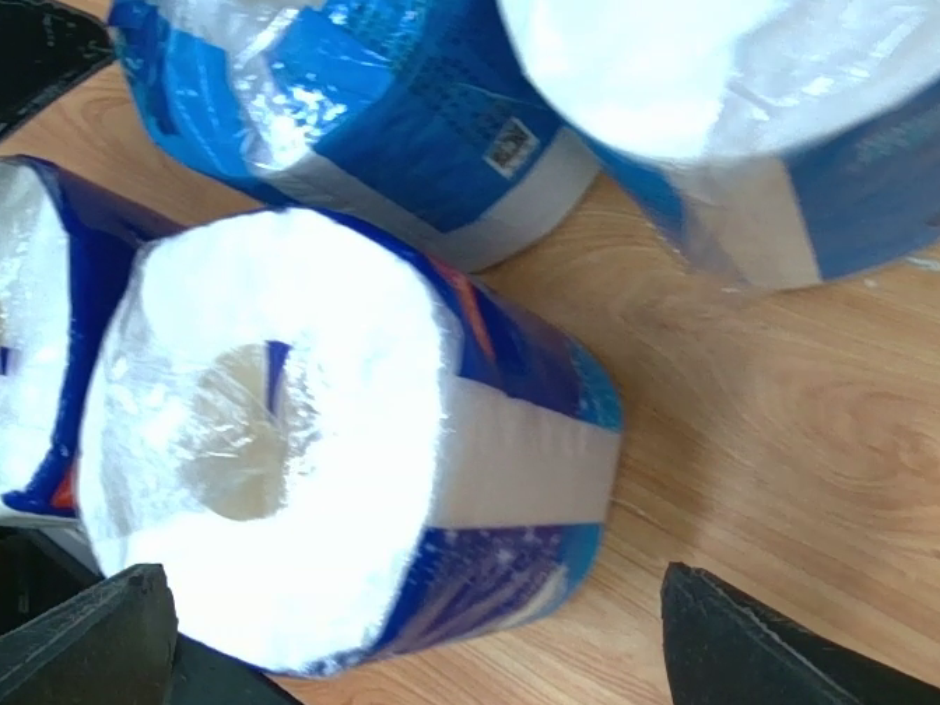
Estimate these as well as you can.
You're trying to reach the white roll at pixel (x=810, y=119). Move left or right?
right

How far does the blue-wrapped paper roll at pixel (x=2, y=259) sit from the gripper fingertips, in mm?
168

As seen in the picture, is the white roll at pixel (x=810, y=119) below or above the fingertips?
above

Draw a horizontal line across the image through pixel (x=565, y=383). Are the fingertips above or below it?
below

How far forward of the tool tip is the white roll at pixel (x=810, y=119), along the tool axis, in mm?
65

